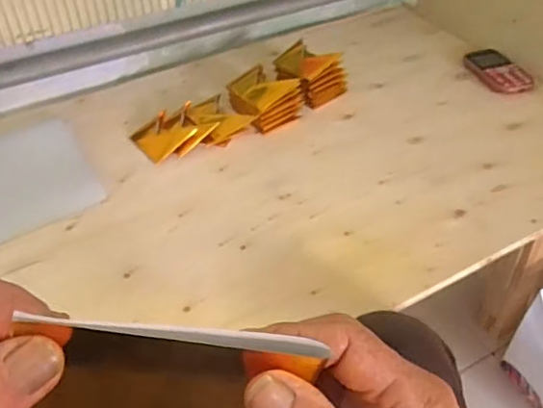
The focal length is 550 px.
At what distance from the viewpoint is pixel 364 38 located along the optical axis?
3.663 ft

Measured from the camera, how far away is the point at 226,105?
0.90m

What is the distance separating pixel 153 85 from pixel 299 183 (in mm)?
400

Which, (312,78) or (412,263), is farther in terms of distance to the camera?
(312,78)

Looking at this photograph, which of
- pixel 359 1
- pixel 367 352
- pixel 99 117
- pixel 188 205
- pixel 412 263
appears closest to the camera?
pixel 367 352

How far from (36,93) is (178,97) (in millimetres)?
245

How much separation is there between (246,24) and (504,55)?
488 millimetres

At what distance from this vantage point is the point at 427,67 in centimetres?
100.8

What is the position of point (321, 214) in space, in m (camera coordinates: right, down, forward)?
(0.064, 0.013, 0.718)

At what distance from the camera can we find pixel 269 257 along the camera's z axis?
2.182 ft

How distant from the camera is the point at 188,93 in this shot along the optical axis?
980 mm

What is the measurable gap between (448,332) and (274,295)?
0.55m

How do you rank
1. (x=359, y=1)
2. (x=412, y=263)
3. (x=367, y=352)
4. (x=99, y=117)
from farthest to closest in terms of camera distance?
(x=359, y=1) > (x=99, y=117) > (x=412, y=263) > (x=367, y=352)

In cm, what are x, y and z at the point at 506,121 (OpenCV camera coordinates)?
(37.2, -13.0, 87.6)

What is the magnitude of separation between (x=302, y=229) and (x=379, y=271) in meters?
0.11

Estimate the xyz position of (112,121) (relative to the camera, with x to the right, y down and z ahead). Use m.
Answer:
(-0.260, -0.134, 0.905)

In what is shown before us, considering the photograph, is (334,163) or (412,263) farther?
(334,163)

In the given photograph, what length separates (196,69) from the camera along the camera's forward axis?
1.04 m

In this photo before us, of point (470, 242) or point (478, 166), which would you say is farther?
point (478, 166)

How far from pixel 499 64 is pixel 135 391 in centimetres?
82.5

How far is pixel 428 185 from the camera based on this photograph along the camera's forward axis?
2.485ft

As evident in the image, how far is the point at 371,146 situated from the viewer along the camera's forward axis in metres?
0.83

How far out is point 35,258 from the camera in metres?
0.67
